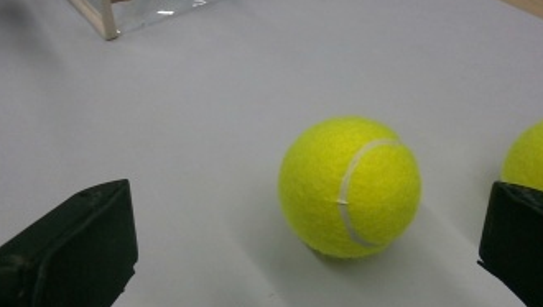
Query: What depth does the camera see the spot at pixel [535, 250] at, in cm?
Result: Looks like 7.2 cm.
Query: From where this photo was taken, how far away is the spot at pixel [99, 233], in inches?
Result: Around 2.8 in.
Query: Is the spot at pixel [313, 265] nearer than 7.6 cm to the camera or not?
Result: No.
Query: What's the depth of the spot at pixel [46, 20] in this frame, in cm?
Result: The depth is 32.1 cm.
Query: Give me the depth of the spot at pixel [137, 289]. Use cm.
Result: The depth is 17.2 cm.
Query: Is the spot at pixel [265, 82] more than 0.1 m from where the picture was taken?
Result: Yes.
